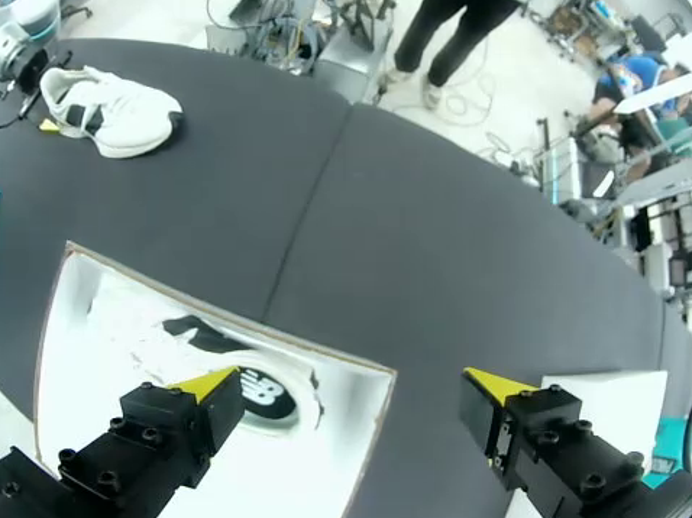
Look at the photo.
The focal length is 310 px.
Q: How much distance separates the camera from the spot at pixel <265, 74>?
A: 0.426 m.
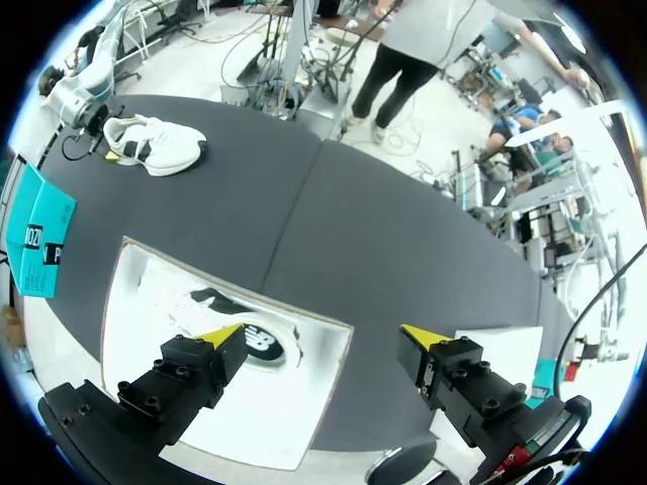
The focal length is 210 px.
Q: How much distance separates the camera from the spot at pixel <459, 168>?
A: 1.604 m.
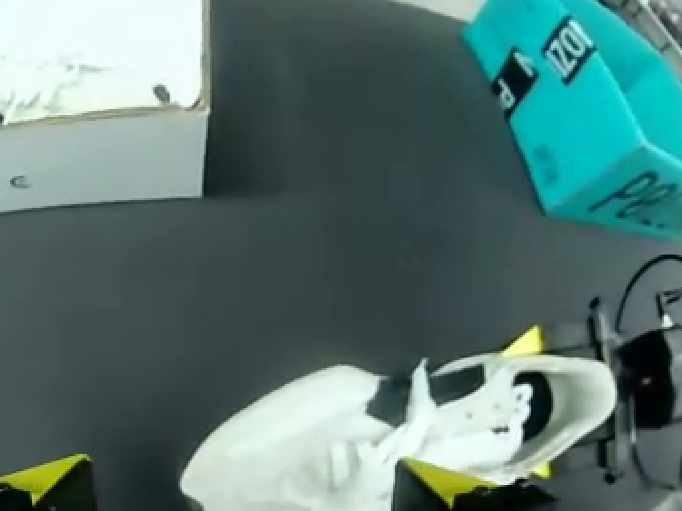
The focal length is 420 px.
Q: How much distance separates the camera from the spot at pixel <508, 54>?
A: 0.444 m.
